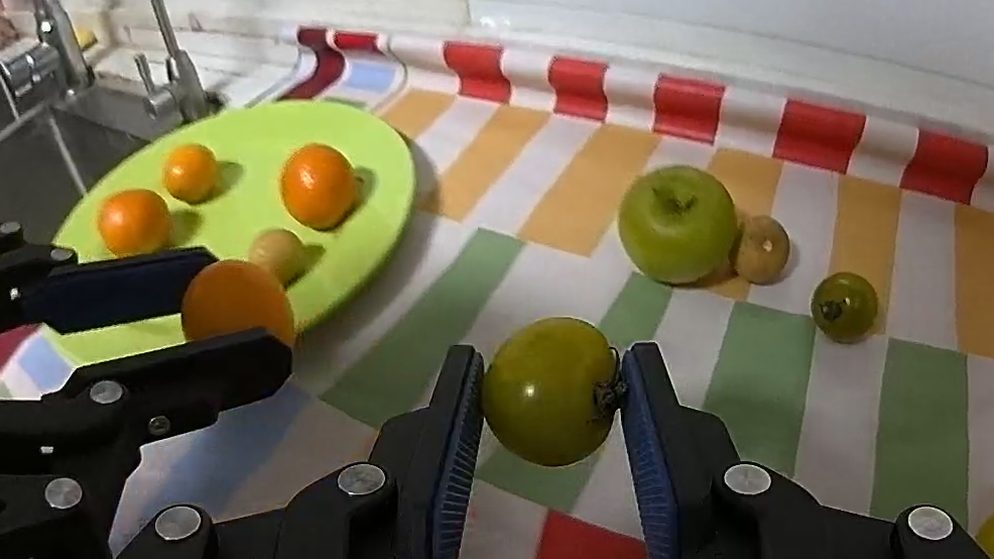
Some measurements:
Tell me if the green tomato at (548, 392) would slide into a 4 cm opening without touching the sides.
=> Yes
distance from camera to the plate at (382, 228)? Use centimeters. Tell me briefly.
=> The plate at (382, 228) is at a depth of 27.7 cm.
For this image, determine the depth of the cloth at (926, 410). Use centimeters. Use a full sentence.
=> The cloth at (926, 410) lies at roughly 20.0 cm from the camera.
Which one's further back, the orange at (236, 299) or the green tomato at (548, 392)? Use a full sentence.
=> Between the orange at (236, 299) and the green tomato at (548, 392), the object deeper in the scene is the orange.
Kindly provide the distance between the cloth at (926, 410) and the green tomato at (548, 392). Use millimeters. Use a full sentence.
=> The straight-line distance between the cloth at (926, 410) and the green tomato at (548, 392) is 180 mm.
